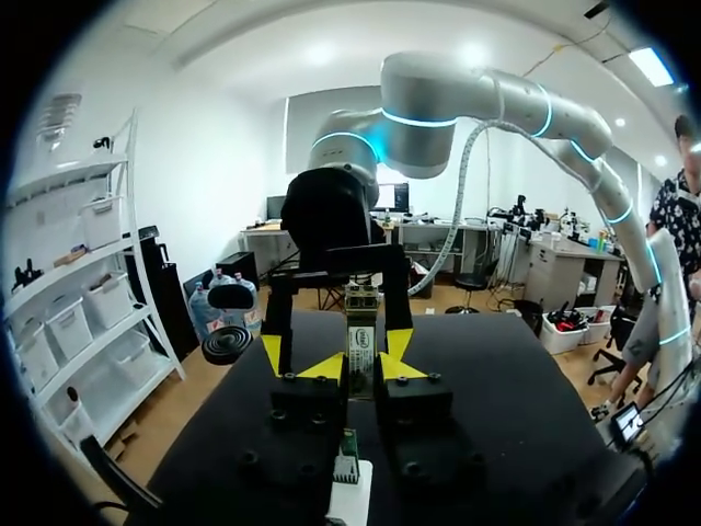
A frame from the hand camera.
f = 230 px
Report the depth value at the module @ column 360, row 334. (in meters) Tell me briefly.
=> In this image, the depth of the module @ column 360, row 334 is roughly 0.1 meters.
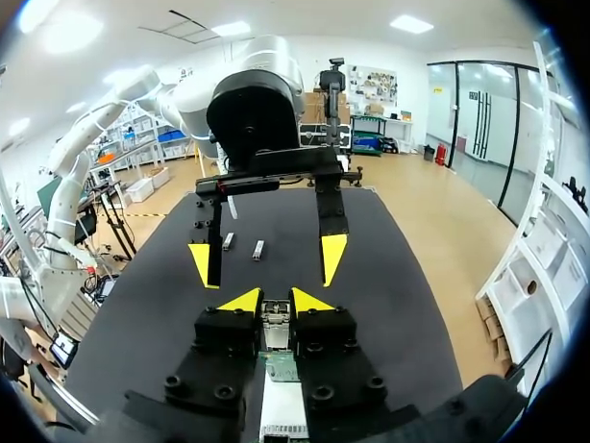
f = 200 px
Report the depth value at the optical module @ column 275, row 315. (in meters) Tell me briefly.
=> In this image, the depth of the optical module @ column 275, row 315 is roughly 0.1 meters.
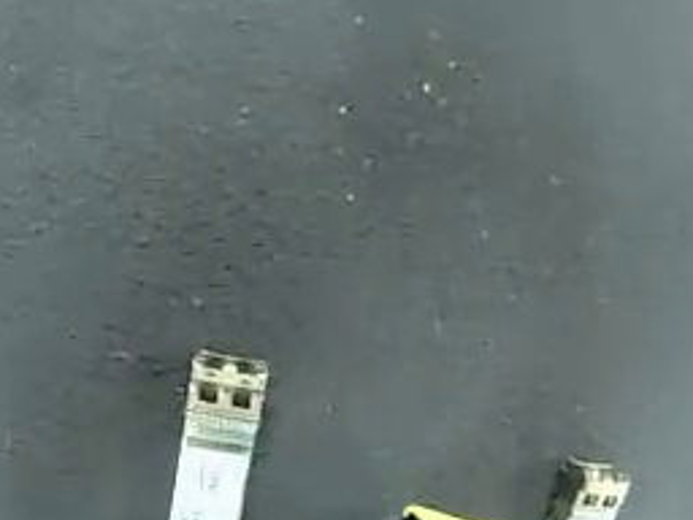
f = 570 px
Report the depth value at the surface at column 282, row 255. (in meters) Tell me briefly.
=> In this image, the depth of the surface at column 282, row 255 is roughly 0.1 meters.
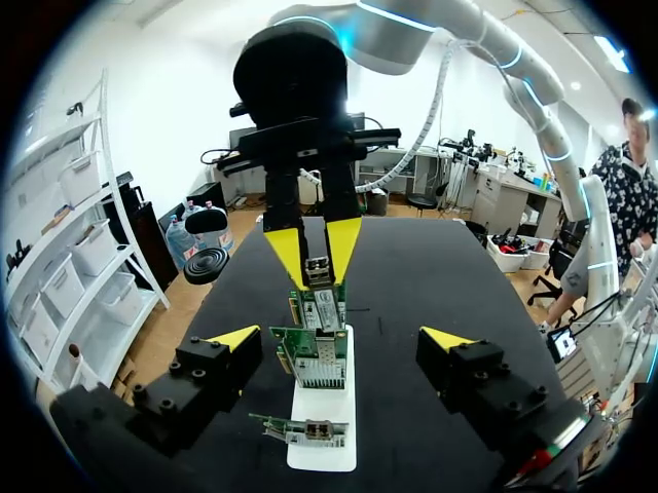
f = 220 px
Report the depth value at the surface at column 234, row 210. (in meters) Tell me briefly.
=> In this image, the depth of the surface at column 234, row 210 is roughly 2.8 meters.
